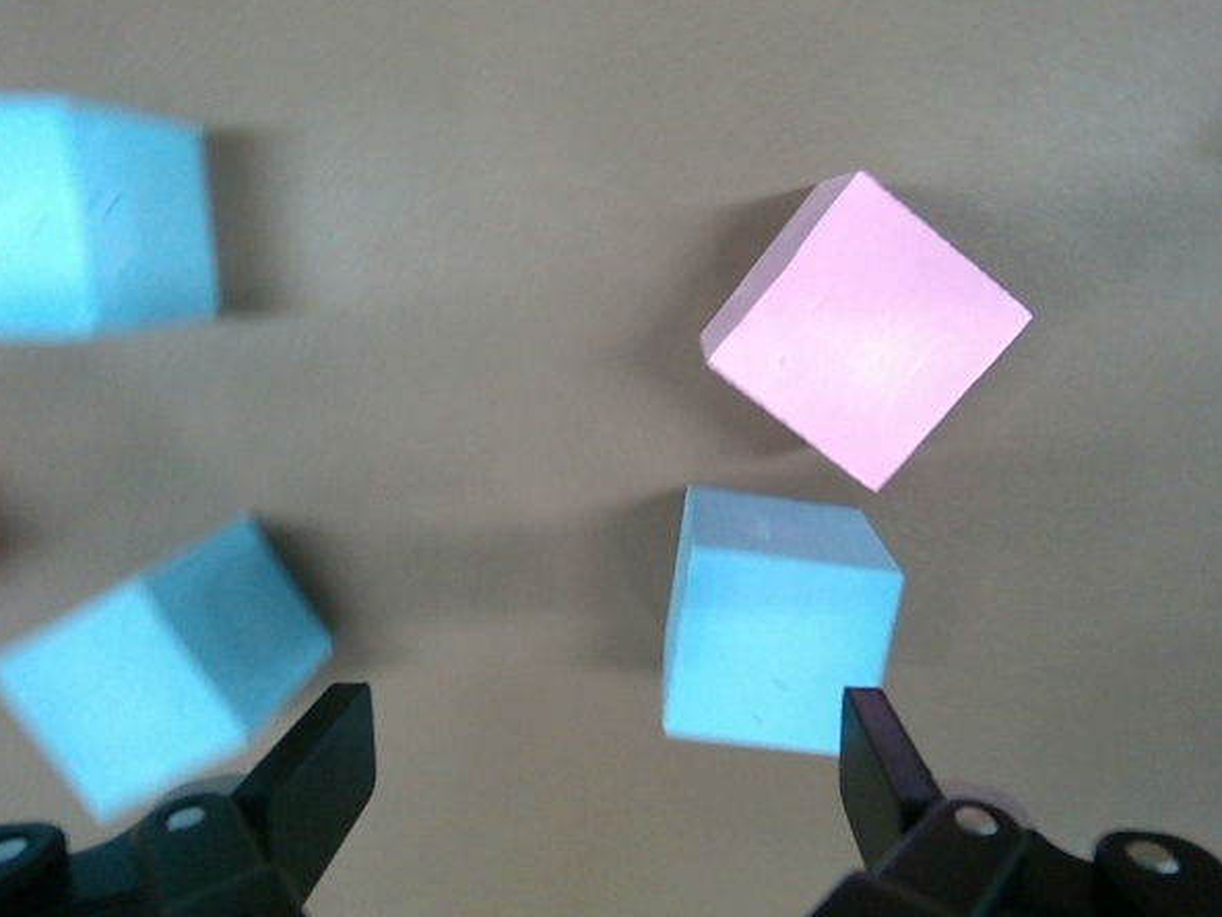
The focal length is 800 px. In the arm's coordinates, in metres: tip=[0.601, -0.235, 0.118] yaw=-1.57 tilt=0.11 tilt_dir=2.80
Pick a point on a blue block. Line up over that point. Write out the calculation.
Blue block: at (785, 585)
Spot straight below the gripper: (641, 536)
Offset right in the image ≈ 0.045 m
Offset up in the image ≈ 0.005 m (measured in the arm's xy plane; from this camera angle, the point appears below the landing spot)
Image right, in the arm's axes = (cos(yaw), sin(yaw)) = (cos(-1.57), sin(-1.57)) = (0.001, -1.000)
Image up, in the arm's axes = (-sin(yaw), cos(yaw)) = (1.000, 0.001)
Move = offset right · image right + offset up · image up = 0.045 · (0.001, -1.000) + 0.005 · (1.000, 0.001) = (0.005, -0.045) m
Goal = tip + move = (0.601, -0.235) + (0.005, -0.045) = (0.606, -0.280) m
Distance to move = √(0.005² + (-0.045)²) = 0.045 m
Already lined up (within 0.02 m)? 0.045 ≥ 0.02, so no
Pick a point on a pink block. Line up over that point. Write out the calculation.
Pink block: at (859, 329)
Spot straight below the gripper: (641, 536)
Offset right in the image ≈ 0.063 m
Offset up in the image ≈ 0.077 m
Image right, in the arm's axes = (cos(yaw), sin(yaw)) = (cos(-1.57), sin(-1.57)) = (0.001, -1.000)
Image up, in the arm's axes = (-sin(yaw), cos(yaw)) = (1.000, 0.001)
Move = offset right · image right + offset up · image up = 0.063 · (0.001, -1.000) + 0.077 · (1.000, 0.001) = (0.077, -0.063) m
Goal = tip + move = (0.601, -0.235) + (0.077, -0.063) = (0.678, -0.298) m
Distance to move = √(0.077² + (-0.063)²) = 0.099 m
Already lined up (within 0.02 m)? 0.099 ≥ 0.02, so no
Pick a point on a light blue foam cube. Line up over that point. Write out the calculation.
Light blue foam cube: at (102, 236)
Spot straight below the gripper: (641, 536)
Offset right in the image ≈ -0.145 m
Offset up in the image ≈ 0.106 m
Image right, in the arm's axes = (cos(yaw), sin(yaw)) = (cos(-1.57), sin(-1.57)) = (0.001, -1.000)
Image up, in the arm's axes = (-sin(yaw), cos(yaw)) = (1.000, 0.001)
Move = offset right · image right + offset up · image up = -0.145 · (0.001, -1.000) + 0.106 · (1.000, 0.001) = (0.106, 0.145) m
Goal = tip + move = (0.601, -0.235) + (0.106, 0.145) = (0.707, -0.090) m
Distance to move = √(0.106² + 0.145²) = 0.180 m
Already lined up (within 0.02 m)? 0.180 ≥ 0.02, so no
